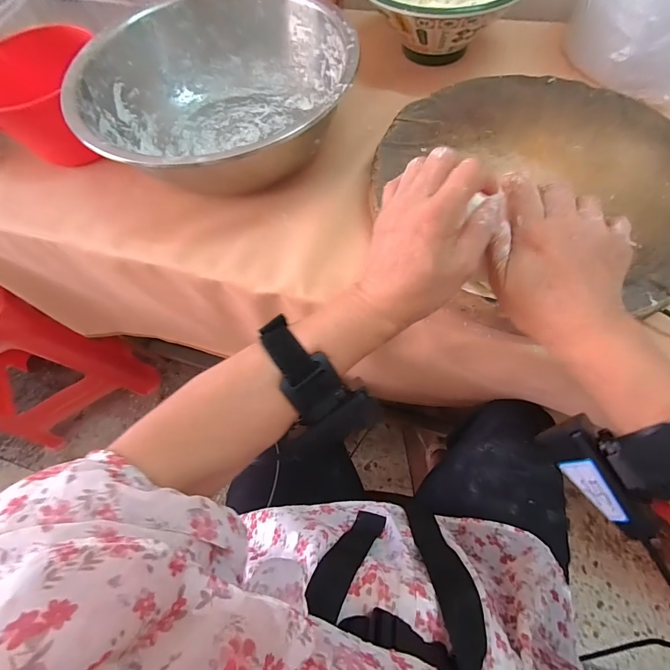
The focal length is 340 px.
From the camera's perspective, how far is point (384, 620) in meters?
0.235

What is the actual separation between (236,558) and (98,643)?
0.293ft

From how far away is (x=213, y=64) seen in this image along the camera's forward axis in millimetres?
526

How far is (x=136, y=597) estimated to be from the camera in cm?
13.3

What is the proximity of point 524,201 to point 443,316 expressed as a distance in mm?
139

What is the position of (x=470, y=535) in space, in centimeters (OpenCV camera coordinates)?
(16.0, 23.5, 40.7)

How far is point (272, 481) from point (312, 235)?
304 millimetres

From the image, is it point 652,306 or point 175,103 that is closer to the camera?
point 652,306

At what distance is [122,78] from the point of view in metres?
0.463

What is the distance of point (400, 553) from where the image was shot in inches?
11.65

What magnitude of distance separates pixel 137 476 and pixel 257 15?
2.009 feet

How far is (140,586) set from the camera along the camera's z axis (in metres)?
0.137

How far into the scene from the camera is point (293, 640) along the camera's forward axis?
0.163m

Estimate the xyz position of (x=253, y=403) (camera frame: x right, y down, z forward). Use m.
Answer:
(-0.050, 0.042, 0.213)

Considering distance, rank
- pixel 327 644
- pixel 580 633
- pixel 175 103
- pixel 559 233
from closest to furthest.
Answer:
pixel 327 644 < pixel 559 233 < pixel 175 103 < pixel 580 633

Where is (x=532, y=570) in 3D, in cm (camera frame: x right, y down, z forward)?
(19.4, 23.0, 33.8)

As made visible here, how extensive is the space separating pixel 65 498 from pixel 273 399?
10.6 centimetres

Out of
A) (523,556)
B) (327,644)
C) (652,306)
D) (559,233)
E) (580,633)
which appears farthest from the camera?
(580,633)

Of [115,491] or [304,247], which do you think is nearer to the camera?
[115,491]

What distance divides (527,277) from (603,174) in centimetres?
25.1

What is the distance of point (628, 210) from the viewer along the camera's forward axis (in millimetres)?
344

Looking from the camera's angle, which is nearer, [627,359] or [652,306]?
[627,359]

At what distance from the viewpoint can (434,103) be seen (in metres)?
0.430
